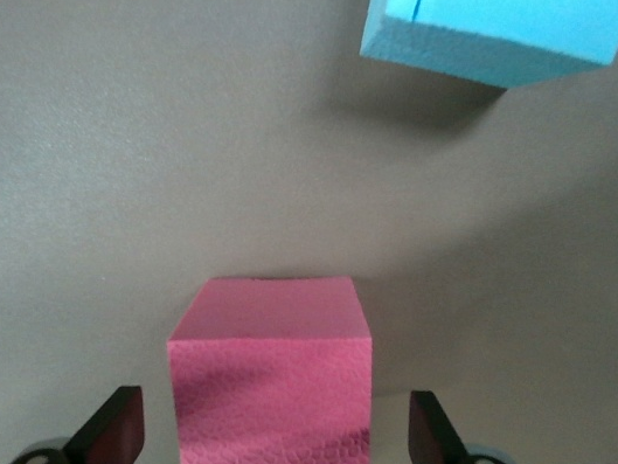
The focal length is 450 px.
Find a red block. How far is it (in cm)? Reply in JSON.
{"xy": [271, 389], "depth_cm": 13.5}
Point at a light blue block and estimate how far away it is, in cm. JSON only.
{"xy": [506, 16], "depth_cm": 10.9}
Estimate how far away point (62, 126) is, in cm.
17.3
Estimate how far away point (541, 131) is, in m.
0.173
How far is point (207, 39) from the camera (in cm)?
16.6
